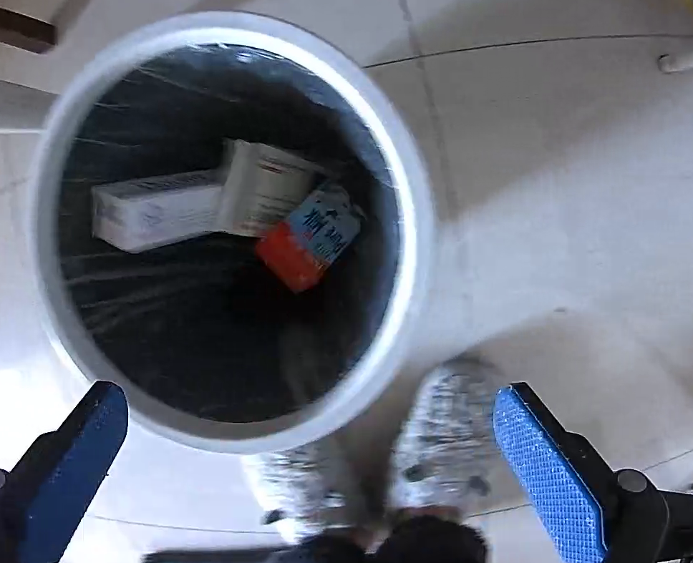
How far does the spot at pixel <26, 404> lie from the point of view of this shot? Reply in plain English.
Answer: Maybe 23.8 inches.
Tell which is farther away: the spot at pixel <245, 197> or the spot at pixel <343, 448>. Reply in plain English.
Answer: Probably the spot at pixel <343, 448>.
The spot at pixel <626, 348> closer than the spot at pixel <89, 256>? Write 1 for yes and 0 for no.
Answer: 0
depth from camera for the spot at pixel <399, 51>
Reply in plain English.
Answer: Somewhere near 17.3 inches.
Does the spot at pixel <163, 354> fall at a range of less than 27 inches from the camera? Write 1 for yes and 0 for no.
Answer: 1
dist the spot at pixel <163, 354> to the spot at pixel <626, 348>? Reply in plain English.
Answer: It's about 21.0 inches.
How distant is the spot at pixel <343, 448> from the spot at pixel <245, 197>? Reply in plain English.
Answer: It comes to 14.5 inches.
